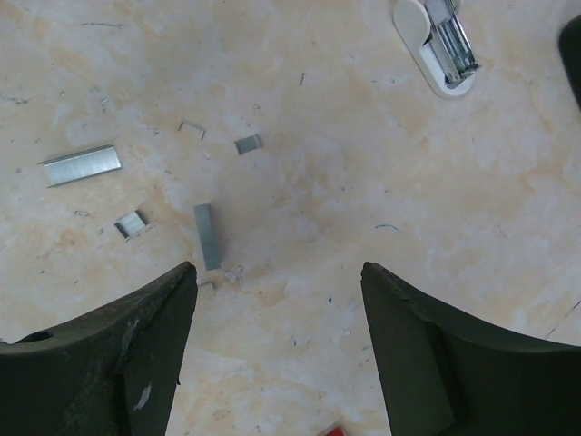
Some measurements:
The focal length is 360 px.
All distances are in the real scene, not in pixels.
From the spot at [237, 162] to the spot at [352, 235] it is 3.3 inches.
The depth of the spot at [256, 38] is 7.5 inches.
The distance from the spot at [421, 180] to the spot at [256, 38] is 5.1 inches.
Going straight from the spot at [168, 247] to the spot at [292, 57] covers 5.0 inches.
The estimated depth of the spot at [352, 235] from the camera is 8.7 inches.
